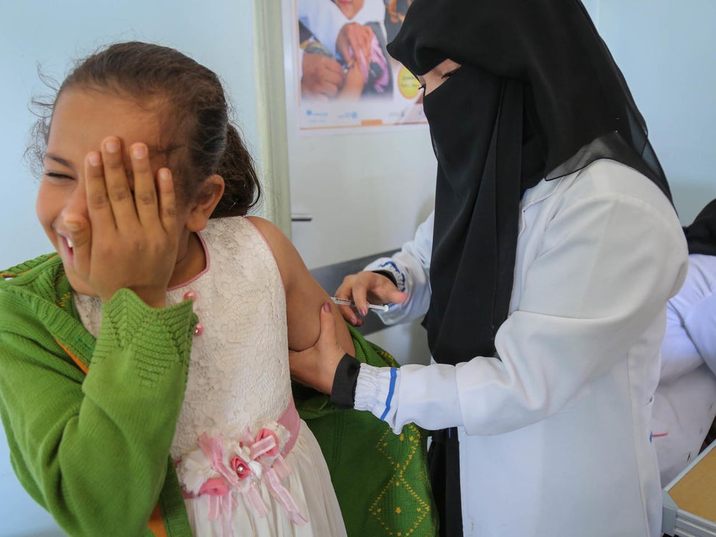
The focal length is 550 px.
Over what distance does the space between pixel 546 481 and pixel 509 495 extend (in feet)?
0.28

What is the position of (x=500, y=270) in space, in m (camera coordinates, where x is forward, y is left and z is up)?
(1.13, -0.28, 0.00)

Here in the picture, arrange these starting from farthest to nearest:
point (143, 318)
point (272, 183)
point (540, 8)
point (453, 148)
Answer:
point (272, 183) > point (453, 148) > point (540, 8) > point (143, 318)

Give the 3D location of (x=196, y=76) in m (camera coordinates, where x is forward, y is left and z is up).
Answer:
(0.78, 0.23, 0.27)

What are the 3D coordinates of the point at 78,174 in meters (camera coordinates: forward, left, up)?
(0.68, 0.35, 0.12)

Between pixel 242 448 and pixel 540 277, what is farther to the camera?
pixel 540 277

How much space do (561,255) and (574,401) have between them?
0.29 m

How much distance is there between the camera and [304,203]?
2.00 meters

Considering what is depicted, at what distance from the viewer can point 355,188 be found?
84.9 inches

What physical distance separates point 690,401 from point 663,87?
1.92 meters

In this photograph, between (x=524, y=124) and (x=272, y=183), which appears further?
(x=272, y=183)

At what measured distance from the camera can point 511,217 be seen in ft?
3.65

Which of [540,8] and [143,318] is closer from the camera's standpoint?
[143,318]

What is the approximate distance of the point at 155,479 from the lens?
64cm

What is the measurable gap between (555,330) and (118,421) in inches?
28.1

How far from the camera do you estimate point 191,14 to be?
1544mm

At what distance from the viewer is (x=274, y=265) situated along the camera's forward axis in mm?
938

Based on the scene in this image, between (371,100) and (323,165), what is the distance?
0.34 meters

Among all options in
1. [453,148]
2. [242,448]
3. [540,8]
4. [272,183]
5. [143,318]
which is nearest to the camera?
[143,318]

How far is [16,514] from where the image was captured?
4.85 ft

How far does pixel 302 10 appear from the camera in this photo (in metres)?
1.83

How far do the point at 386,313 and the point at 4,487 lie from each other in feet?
3.72

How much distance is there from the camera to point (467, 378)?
1060mm
